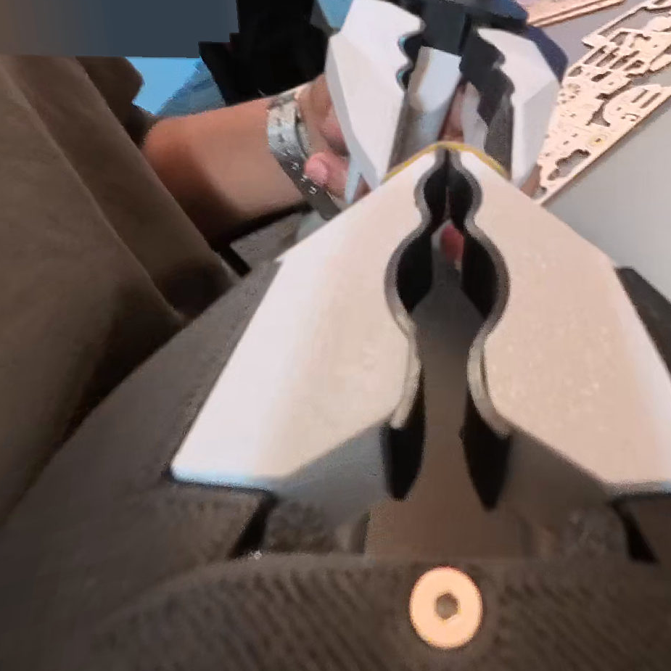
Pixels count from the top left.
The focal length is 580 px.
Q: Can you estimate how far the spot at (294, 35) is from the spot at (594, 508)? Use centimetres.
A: around 113 centimetres
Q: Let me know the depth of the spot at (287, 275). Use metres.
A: around 0.10 metres
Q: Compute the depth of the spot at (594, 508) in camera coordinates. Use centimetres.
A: around 6 centimetres
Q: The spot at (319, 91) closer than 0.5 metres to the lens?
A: yep
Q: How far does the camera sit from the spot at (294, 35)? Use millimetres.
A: around 1033 millimetres
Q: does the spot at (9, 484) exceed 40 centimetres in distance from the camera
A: nope
